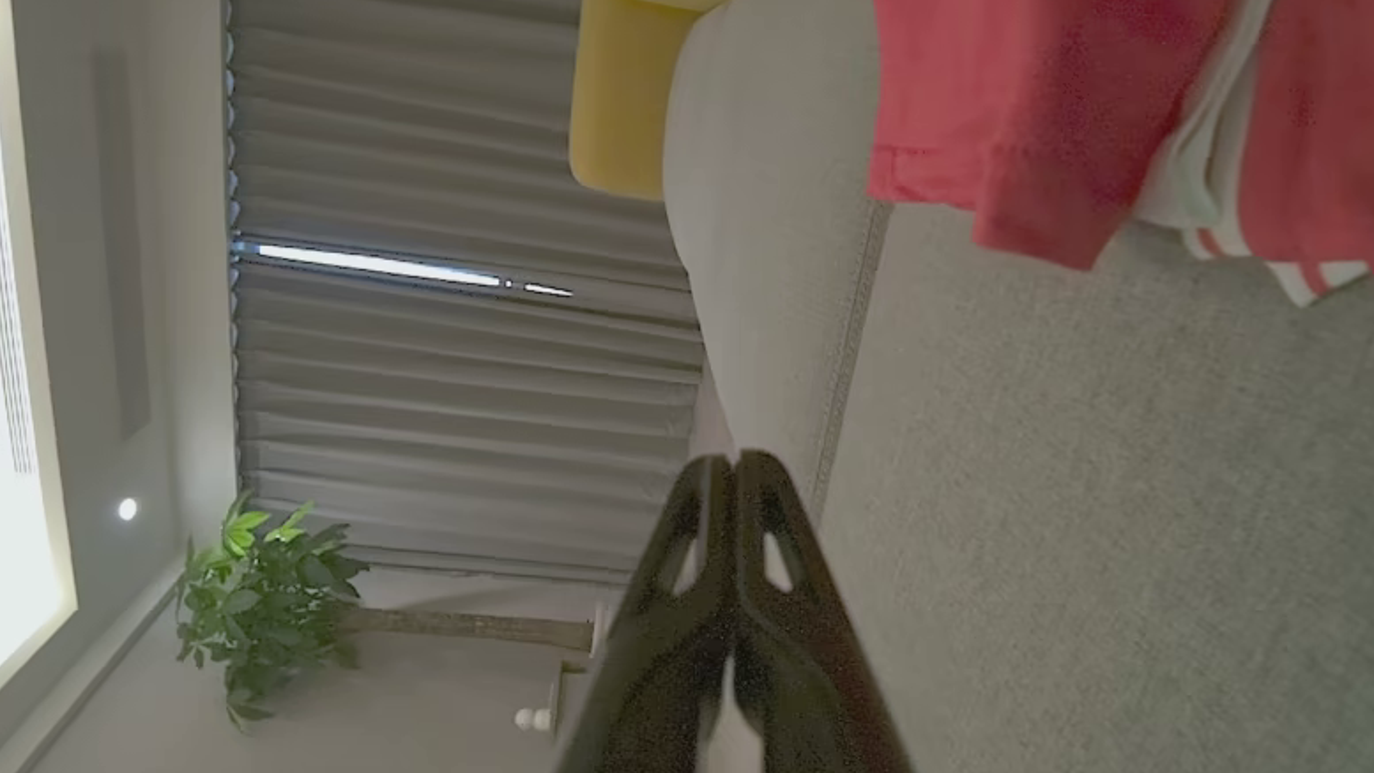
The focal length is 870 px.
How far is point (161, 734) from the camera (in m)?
3.015
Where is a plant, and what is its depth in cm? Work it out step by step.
Position in the image: (262, 591)
Opposite edges: (196, 665), (343, 538)
Size in the image = √((343 − 196)² + (665 − 538)²) = 194 px
Physical size ≈ 70.3 cm
Distance from the camera = focal length × physical size ÷ size in the image = 870 × 70.3 ÷ 194 = 315.3 cm
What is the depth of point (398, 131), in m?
3.447
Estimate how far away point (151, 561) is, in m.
3.768
